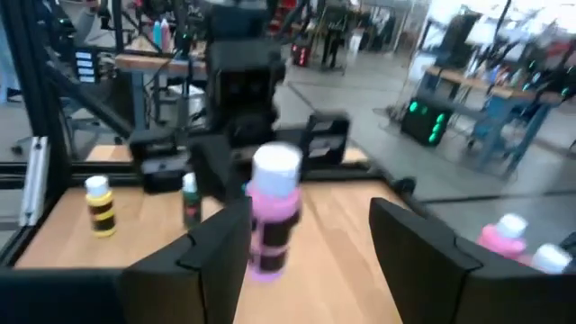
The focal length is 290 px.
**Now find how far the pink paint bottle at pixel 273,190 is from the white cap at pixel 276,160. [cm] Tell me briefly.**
1.7 centimetres or so.

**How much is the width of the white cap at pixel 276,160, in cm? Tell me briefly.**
Somewhere near 2.7 centimetres.

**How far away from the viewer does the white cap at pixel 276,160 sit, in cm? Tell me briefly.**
The depth is 17.0 centimetres.

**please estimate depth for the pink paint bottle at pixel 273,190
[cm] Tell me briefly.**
Close to 16.8 centimetres.

